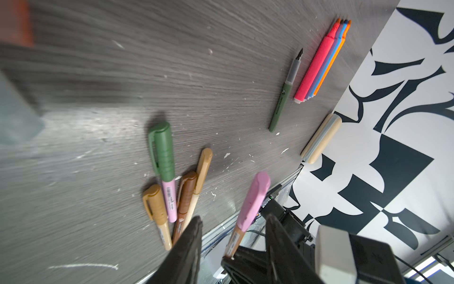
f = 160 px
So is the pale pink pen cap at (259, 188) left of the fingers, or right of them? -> right
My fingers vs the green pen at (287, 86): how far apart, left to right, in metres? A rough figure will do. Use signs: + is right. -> +0.08
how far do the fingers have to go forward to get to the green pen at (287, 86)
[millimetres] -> 168
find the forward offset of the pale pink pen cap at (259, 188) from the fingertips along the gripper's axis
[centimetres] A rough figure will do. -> 3
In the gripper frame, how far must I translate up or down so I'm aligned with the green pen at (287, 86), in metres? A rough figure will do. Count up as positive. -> +0.05
